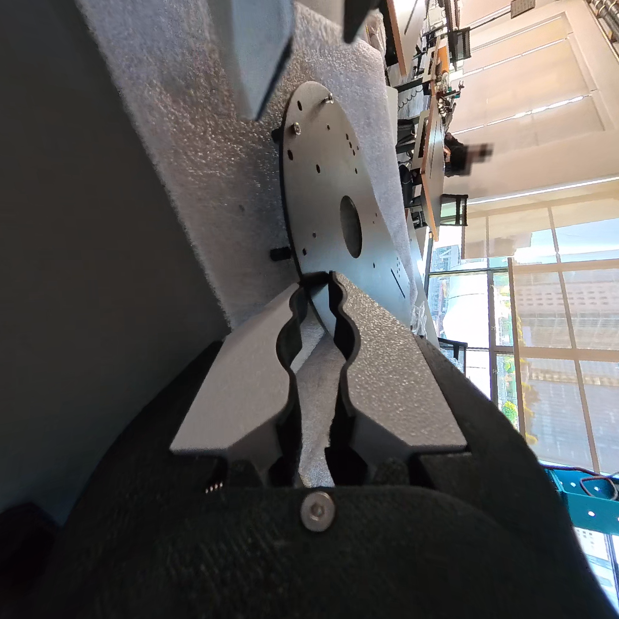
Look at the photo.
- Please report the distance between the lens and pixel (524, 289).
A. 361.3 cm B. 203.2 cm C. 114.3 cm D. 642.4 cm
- A
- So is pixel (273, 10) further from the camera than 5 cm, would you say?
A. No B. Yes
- B
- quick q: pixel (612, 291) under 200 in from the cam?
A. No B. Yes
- B
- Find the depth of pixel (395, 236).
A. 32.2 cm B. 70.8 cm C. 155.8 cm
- A
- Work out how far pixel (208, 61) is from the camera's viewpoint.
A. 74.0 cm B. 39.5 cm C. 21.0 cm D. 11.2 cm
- D
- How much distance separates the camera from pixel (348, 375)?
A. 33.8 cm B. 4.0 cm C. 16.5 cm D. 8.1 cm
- D
